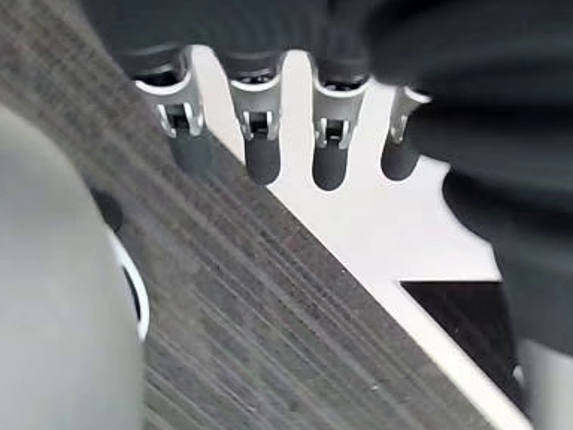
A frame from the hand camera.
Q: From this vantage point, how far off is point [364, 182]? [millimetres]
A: 458 millimetres
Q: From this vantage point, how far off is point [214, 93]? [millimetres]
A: 577 millimetres
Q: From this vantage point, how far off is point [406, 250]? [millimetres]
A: 501 millimetres
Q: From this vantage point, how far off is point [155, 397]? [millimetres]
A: 619 millimetres
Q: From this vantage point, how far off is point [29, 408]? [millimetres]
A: 131 millimetres
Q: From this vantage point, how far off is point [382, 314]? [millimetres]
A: 709 millimetres
